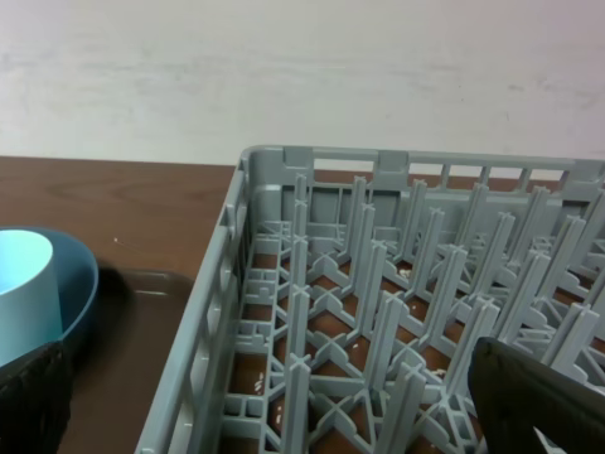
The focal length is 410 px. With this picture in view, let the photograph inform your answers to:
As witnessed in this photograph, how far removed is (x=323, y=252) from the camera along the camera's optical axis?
41.0 cm

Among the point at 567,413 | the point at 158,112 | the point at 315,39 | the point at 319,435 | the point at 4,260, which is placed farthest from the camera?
the point at 158,112

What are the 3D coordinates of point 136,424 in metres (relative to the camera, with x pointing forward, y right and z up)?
(0.250, -0.105, -0.126)

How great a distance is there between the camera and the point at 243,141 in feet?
1.94

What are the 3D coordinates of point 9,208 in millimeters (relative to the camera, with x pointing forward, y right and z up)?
(464, -359, 22)

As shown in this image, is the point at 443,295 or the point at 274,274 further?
the point at 274,274

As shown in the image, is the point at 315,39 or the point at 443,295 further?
the point at 315,39

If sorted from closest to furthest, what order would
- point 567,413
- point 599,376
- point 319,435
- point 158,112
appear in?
1. point 567,413
2. point 319,435
3. point 599,376
4. point 158,112

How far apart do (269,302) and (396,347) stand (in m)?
0.11

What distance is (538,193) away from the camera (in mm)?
379

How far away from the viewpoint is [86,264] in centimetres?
31.3

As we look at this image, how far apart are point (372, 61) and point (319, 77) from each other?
0.07 meters

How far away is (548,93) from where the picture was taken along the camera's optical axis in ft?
1.83

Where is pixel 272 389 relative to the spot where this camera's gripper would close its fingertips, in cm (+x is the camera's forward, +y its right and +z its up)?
(17.0, -1.0, -7.1)

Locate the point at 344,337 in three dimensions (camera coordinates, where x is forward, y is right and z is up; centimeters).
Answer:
(30.4, 3.0, -8.1)

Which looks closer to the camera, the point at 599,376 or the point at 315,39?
the point at 599,376

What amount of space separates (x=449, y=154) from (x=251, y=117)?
10.95 inches

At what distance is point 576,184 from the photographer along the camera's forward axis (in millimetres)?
419

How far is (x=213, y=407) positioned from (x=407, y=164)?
28.2 cm

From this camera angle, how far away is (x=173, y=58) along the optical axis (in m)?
0.53

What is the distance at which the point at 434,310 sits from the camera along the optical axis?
0.32m

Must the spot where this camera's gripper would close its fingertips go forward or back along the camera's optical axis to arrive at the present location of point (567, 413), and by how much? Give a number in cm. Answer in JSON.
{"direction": "back", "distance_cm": 2.5}

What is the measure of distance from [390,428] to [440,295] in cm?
12.3

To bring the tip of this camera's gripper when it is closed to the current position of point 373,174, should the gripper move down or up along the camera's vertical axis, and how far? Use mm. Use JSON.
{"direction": "up", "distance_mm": 85}

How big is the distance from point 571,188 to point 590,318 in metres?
0.23

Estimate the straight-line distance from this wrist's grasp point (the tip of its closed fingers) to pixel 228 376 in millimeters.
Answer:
191

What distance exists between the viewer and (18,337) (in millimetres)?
234
